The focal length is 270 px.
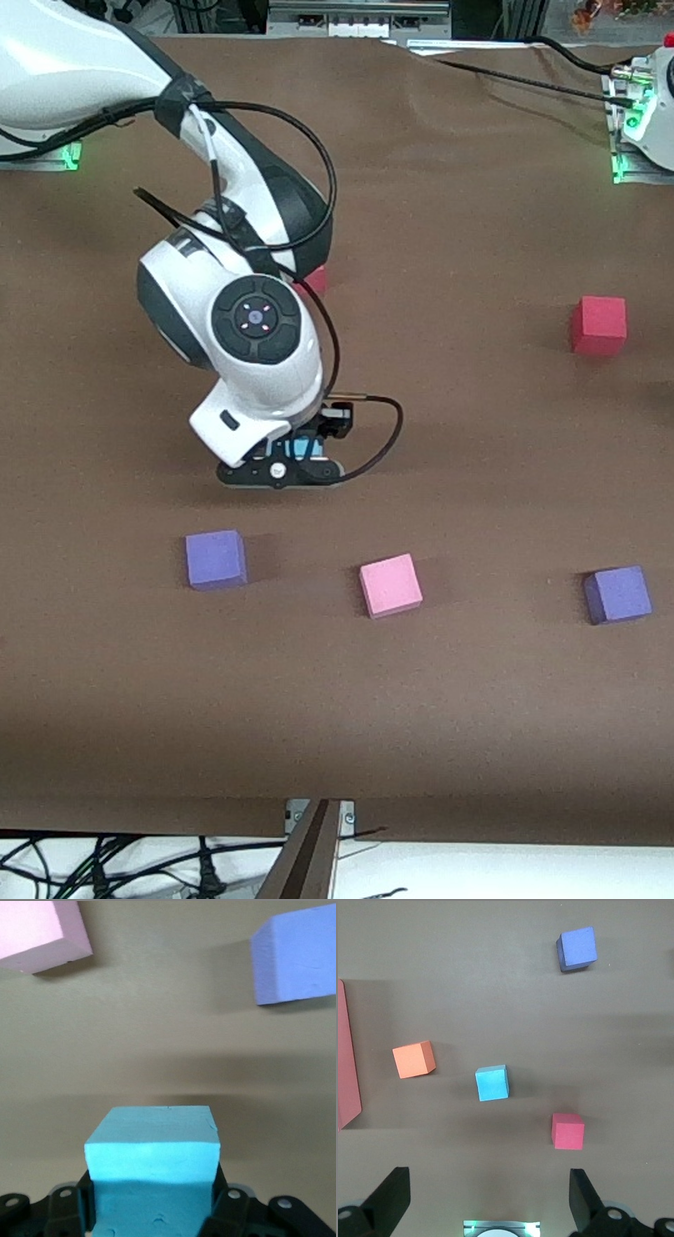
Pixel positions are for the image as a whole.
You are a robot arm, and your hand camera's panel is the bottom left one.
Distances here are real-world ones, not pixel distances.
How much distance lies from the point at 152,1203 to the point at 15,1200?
5.9cm

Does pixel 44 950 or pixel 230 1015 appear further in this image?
pixel 230 1015

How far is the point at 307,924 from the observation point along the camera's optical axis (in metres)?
0.18

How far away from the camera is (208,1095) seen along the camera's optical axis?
0.28 metres

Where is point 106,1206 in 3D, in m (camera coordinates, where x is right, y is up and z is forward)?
(-0.030, -0.066, 0.130)

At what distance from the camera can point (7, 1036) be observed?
0.28 meters

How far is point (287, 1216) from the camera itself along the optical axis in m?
0.10

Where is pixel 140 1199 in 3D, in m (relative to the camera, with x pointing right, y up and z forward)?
(-0.013, -0.063, 0.129)

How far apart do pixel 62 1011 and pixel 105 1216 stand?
20.5cm

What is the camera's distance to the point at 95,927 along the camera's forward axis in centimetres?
25.4

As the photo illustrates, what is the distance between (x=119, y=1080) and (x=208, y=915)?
178 millimetres

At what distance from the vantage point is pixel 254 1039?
26.2cm

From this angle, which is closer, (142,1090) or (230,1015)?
(230,1015)

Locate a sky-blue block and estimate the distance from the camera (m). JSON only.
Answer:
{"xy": [152, 1163], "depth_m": 0.126}

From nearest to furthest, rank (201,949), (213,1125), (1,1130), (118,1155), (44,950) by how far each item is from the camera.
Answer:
1. (118,1155)
2. (213,1125)
3. (44,950)
4. (201,949)
5. (1,1130)

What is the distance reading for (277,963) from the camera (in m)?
0.19

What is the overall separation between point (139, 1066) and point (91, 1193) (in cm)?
16.2

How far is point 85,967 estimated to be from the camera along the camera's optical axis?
262 mm
